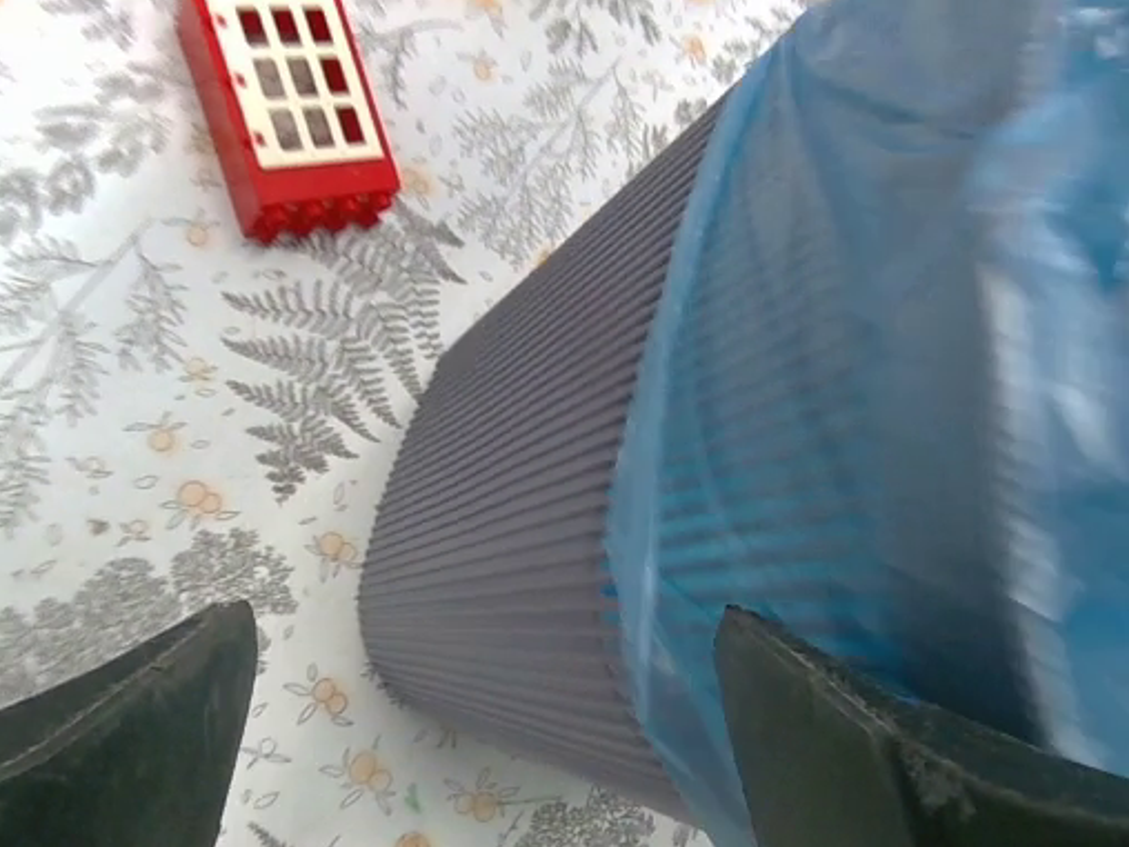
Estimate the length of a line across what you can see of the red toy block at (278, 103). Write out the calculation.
True size ≈ 6.9 cm
Edge pixels: (209, 126), (366, 75)
Size in pixels = sqrt((366 - 209)^2 + (126 - 75)^2) = 165 px
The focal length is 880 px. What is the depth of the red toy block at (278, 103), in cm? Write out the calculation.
Distance from the camera = focal length * true size / size in pixels = 880 * 6.9 / 165 = 36.8 cm
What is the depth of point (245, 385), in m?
0.362
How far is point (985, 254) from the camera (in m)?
0.119
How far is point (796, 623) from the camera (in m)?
0.144
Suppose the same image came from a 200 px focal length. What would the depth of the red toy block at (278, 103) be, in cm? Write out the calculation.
Distance from the camera = focal length * true size / size in pixels = 200 * 6.9 / 165 = 8.4 cm
